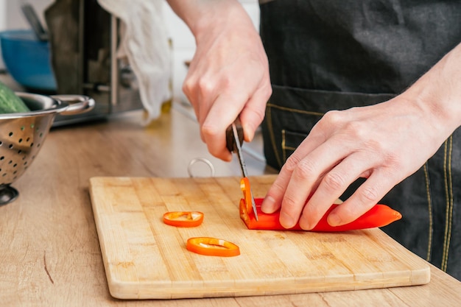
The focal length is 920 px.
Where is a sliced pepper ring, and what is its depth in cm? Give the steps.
Location: (212, 246)
Opposite edges: (186, 244), (239, 250)
Size in pixels = √((239 - 186)² + (250 - 244)²) = 53 px
Real size ≈ 4.2 cm
Distance = focal length × real size / size in pixels = 920 × 4.2 / 53 = 72.9 cm
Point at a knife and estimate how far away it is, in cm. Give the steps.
Location: (237, 149)
Opposite edges: (232, 123), (256, 220)
Size in pixels = √((256 - 232)² + (220 - 123)²) = 100 px
Real size ≈ 9.5 cm
Distance = focal length × real size / size in pixels = 920 × 9.5 / 100 = 87.4 cm
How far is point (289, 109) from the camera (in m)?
1.029
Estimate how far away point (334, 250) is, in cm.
73.9
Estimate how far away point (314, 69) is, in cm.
100.3
